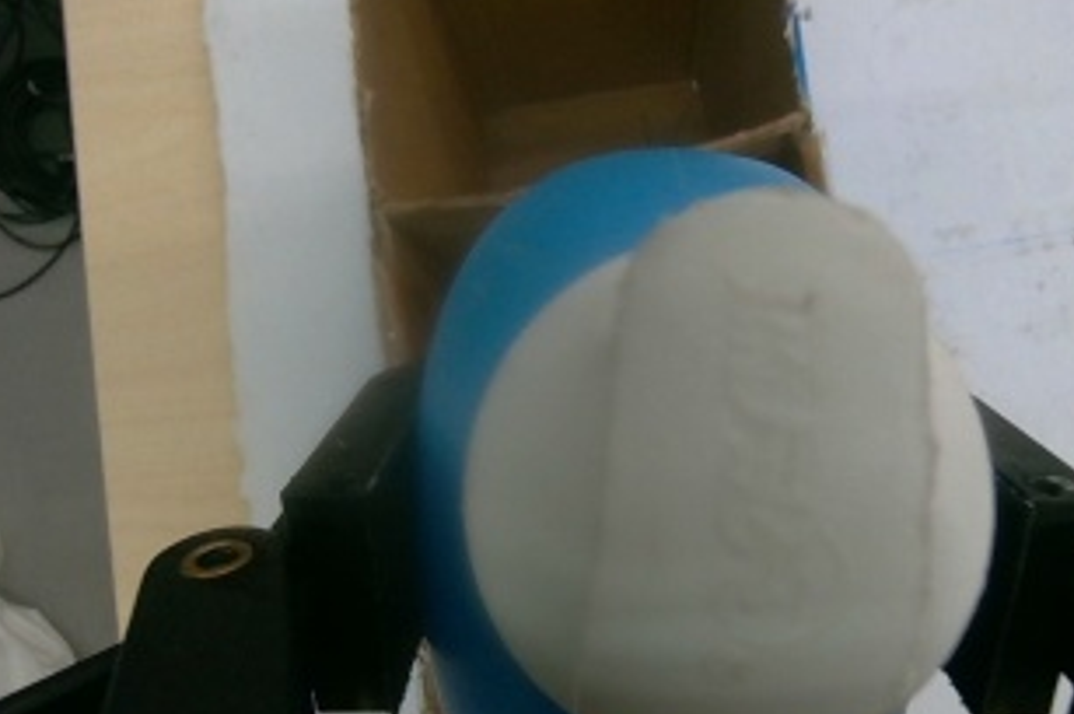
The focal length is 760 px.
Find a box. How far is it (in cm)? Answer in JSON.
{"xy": [575, 89], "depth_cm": 32.5}
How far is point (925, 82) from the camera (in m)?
0.32
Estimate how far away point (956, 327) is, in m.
0.31
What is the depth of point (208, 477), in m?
0.36
